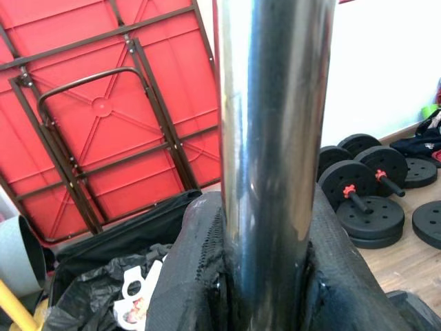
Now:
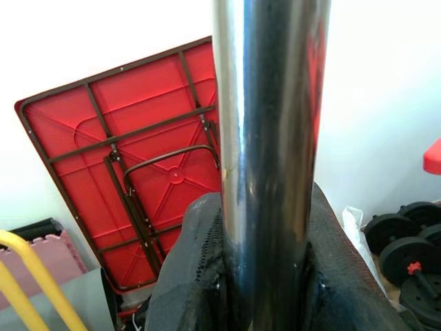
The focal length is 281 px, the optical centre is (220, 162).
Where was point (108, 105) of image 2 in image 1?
[12, 19]
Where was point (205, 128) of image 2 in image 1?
[131, 50]
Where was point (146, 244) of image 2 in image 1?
[72, 187]
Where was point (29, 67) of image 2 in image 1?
out of view
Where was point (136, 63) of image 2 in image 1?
out of view
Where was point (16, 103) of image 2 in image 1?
out of view
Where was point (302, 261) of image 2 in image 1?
on the gripper
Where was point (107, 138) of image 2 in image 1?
[14, 59]
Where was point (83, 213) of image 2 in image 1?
out of view
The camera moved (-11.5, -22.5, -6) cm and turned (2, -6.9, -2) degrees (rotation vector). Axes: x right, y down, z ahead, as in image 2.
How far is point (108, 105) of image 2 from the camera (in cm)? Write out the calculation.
Match in image 1: (12, 19)
Lens distortion: small
With the camera's turn undone = (12, 19) rotated by (-2, 6.9, 2) degrees = (67, 35)
Parallax in y = 35 - 105 = -70 px
Pixels from centre = 35 - 162 = -127 px
Depth = (focal length * move down - pixels from centre * move ahead) / parallax = (281 * (-22.5) - (-127) * (-6)) / (-70) = (-6322.5 - 762) / (-70) = -7084.5 / (-70) = 101.2 cm
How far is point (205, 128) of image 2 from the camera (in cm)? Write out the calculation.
Match in image 1: (131, 50)
Lens distortion: small
With the camera's turn undone = (131, 50) rotated by (-2, 6.9, 2) degrees = (172, 62)
Parallax in y = 62 - 128 = -66 px
Pixels from centre = 62 - 162 = -100 px
Depth = (focal length * move down - pixels from centre * move ahead) / parallax = (281 * (-22.5) - (-100) * (-6)) / (-66) = (-6322.5 - 600) / (-66) = -6922.5 / (-66) = 104.9 cm
